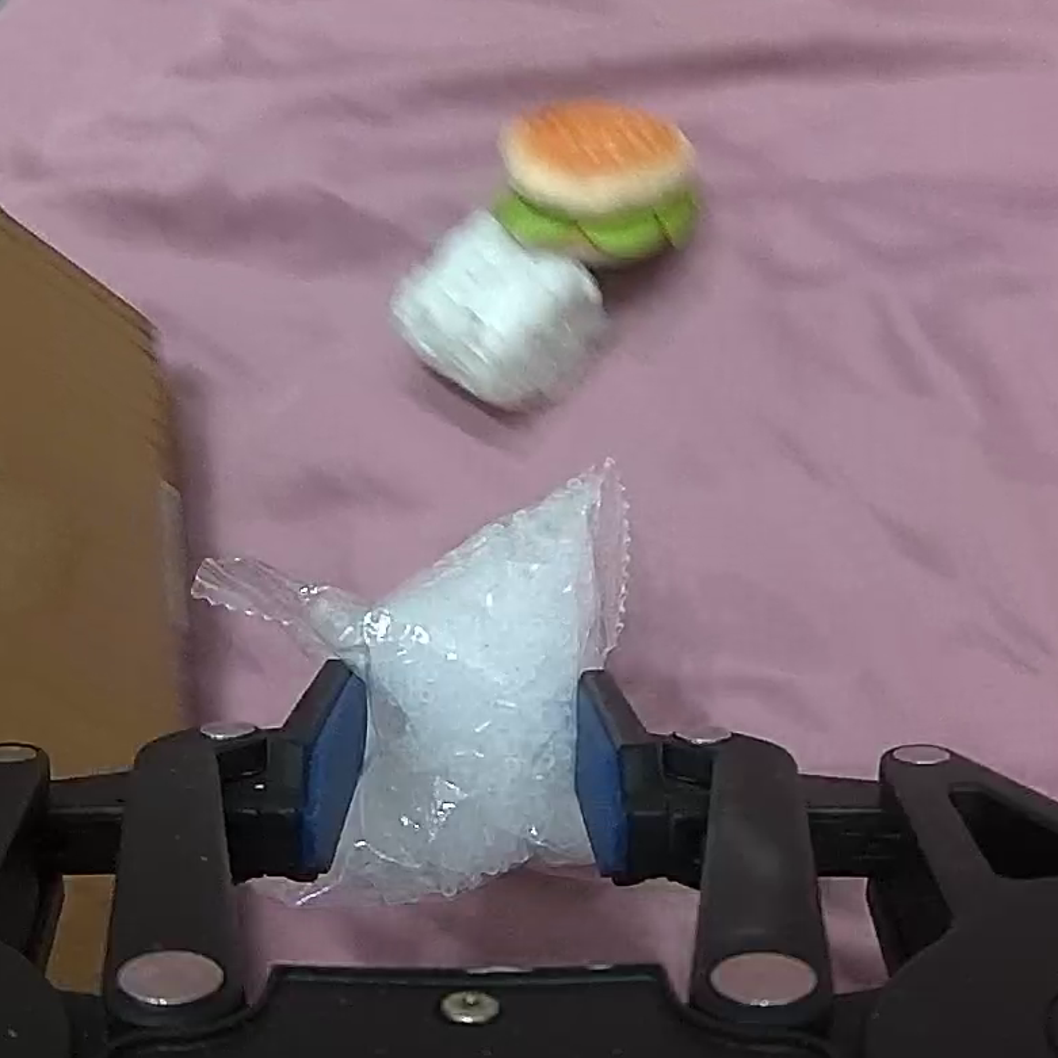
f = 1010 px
[INFO] the small burger plush - width: 1.9 in.
[INFO] camera range to the small burger plush: 9.2 in.
